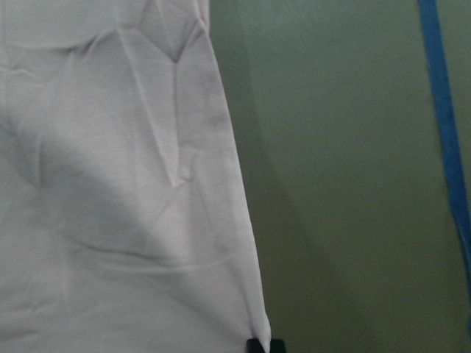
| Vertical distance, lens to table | 18.6 cm |
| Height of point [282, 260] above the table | 0.0 cm |
